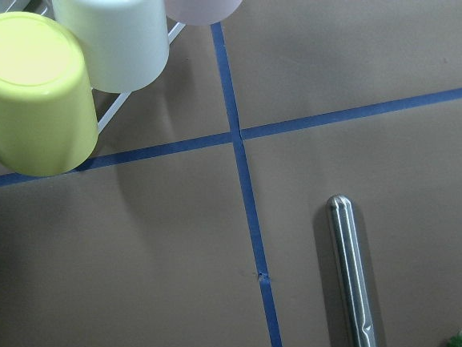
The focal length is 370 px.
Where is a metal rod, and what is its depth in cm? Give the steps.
Location: (342, 222)
Endpoints: (345, 292), (366, 288)
Apparent span = √((366 − 345)² + (292 − 288)²) = 21 px
True span ≈ 1.9 cm
Distance = focal length × true span / apparent span = 370 × 1.9 / 21 = 33.5 cm
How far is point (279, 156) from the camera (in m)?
0.345
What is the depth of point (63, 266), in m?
0.343
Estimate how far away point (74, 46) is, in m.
0.206
